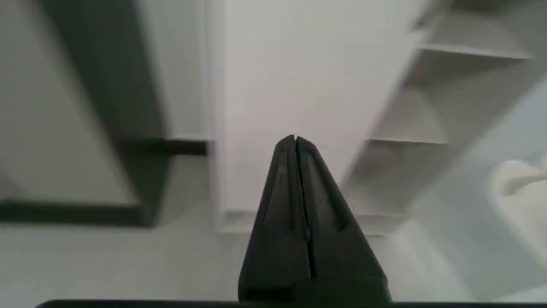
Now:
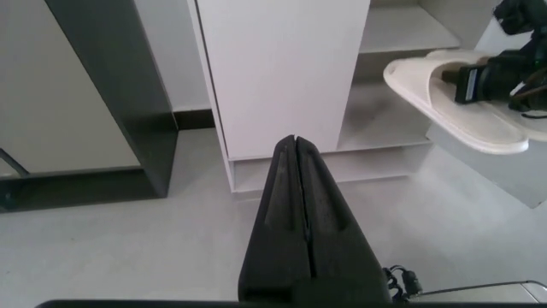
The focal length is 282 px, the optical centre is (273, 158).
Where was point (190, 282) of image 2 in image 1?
out of view
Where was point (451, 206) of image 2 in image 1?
[416, 271]
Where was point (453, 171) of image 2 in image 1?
[422, 236]
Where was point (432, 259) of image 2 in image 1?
out of view
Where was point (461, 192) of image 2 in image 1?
[427, 258]
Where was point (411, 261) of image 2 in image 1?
out of view
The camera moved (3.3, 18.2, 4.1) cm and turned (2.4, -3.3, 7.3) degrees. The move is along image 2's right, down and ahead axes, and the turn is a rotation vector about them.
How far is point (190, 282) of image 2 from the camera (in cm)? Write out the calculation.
In image 1: out of view, so can't triangulate
Depth by eye ≈ 64.5 cm
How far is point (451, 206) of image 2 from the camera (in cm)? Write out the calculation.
In image 1: (416, 271)
Lens distortion: small
Without the rotation = (416, 271) rotated by (-2.4, 3.3, -7.3) degrees = (455, 268)
Shift in y = 268 − 206 = 62 px
Pixels from centre = 268 − 158 = 110 px
Depth = (focal length × move down − pixels from centre × move ahead) / shift = (282 × 18.2 − 110 × 4.1) / 62 = (5132.4 − 451) / 62 = 4681.4 / 62 = 75.5 cm
